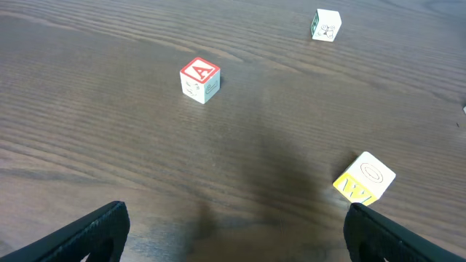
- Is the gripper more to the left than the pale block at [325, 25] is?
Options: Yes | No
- Yes
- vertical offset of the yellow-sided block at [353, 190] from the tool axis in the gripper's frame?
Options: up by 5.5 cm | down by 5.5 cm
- down by 5.5 cm
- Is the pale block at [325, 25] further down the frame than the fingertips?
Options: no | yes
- no
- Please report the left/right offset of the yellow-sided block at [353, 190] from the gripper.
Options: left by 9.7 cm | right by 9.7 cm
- right by 9.7 cm
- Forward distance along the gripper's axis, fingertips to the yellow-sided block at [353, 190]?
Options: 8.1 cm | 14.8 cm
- 8.1 cm
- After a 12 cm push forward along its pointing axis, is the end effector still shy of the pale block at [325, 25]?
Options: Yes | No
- Yes
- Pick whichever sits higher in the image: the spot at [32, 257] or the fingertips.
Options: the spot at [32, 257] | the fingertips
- the fingertips
